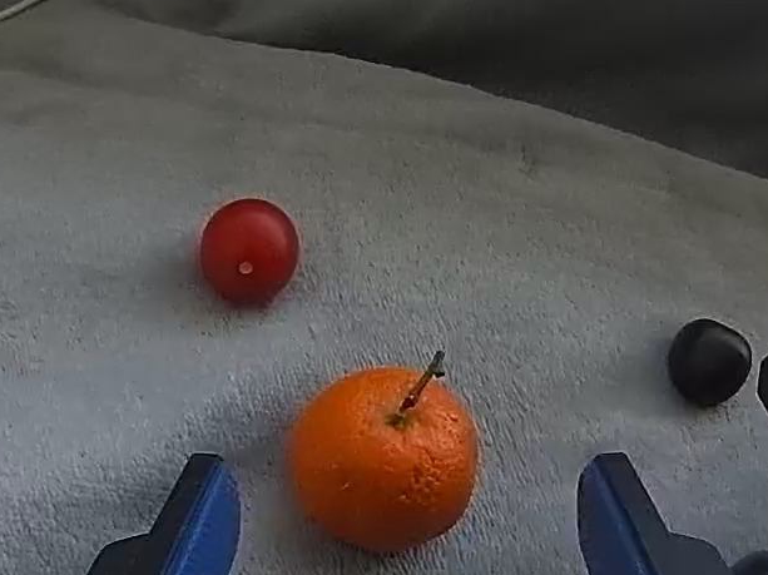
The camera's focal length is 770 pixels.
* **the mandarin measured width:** 1.5 inches.
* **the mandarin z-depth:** 5.4 inches.
